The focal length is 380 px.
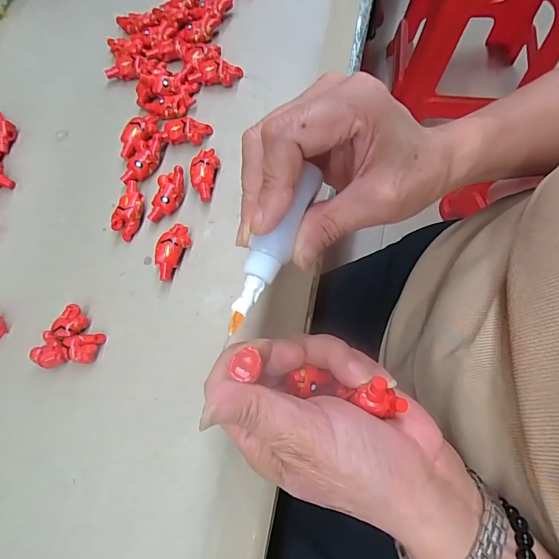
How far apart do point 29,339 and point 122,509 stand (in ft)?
0.409

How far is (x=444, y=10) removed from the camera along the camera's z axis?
32.53 inches

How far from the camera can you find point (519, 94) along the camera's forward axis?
27.5cm

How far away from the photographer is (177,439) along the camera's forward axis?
228mm

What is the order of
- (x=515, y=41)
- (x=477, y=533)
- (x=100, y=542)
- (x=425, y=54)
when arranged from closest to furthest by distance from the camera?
(x=477, y=533) < (x=100, y=542) < (x=425, y=54) < (x=515, y=41)

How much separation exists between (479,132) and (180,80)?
0.724 ft

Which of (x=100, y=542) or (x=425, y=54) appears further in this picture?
(x=425, y=54)

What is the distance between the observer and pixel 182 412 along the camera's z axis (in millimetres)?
232

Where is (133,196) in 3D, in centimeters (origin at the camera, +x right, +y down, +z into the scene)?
(-10.4, -5.9, 26.7)

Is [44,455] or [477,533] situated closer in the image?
[477,533]

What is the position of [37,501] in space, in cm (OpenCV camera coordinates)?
(-13.9, 12.8, 21.7)

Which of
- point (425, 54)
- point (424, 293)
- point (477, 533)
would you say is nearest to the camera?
point (477, 533)

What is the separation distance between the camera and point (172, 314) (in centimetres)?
25.2

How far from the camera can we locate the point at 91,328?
0.826 feet

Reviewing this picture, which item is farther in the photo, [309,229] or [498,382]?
[498,382]

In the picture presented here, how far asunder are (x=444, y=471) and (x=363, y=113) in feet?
0.553

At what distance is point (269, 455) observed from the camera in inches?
6.93

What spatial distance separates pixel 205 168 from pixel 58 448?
20.2 centimetres

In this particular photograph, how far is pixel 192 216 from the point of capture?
0.895 feet

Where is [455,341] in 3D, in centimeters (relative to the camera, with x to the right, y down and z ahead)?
(12.0, 4.3, 25.7)

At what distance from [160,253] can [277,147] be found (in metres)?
0.128

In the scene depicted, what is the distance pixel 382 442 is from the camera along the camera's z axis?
16.7 cm

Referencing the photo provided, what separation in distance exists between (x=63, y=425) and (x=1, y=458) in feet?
0.120
